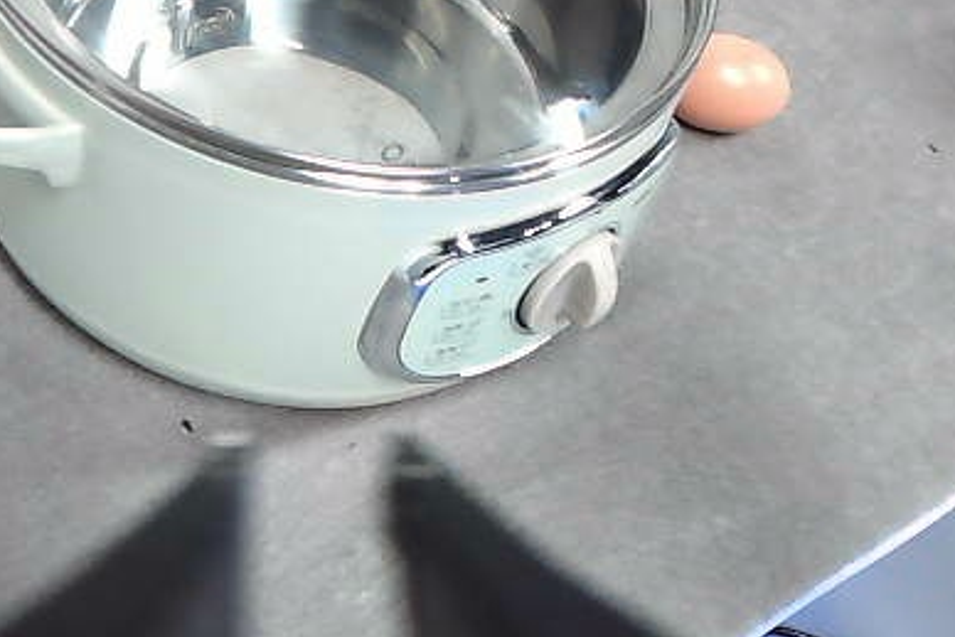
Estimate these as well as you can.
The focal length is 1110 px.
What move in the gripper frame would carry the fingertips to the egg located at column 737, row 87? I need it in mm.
185 mm to the right, 36 mm down, 378 mm forward.
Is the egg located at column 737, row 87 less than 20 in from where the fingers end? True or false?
True.
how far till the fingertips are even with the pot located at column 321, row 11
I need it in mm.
Around 358 mm.
